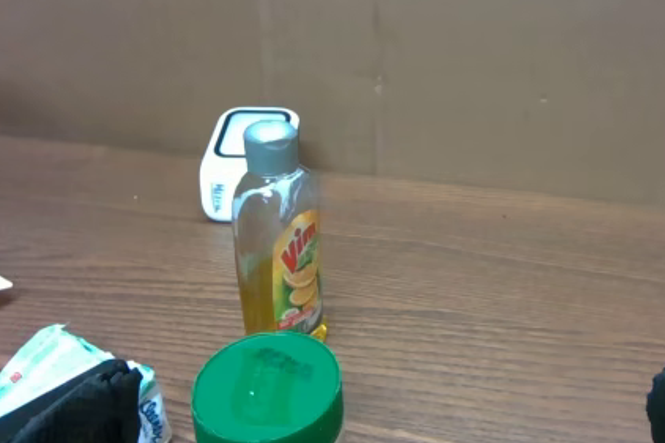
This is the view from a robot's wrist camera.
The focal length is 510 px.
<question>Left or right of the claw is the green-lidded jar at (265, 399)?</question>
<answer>Pretty sure it's left.</answer>
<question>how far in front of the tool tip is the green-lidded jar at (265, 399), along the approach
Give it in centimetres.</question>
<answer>Around 9.0 centimetres to go.</answer>
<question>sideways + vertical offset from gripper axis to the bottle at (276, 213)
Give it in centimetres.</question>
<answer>The in-plane displacement from the gripper axis to the bottle at (276, 213) amounts to 7.8 centimetres left and 6.0 centimetres down.</answer>
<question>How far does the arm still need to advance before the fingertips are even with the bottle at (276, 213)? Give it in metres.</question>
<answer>0.198 metres forward.</answer>
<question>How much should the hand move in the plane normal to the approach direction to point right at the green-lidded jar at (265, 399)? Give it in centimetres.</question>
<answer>The gripper should go 6.1 centimetres left and 9.6 centimetres down.</answer>
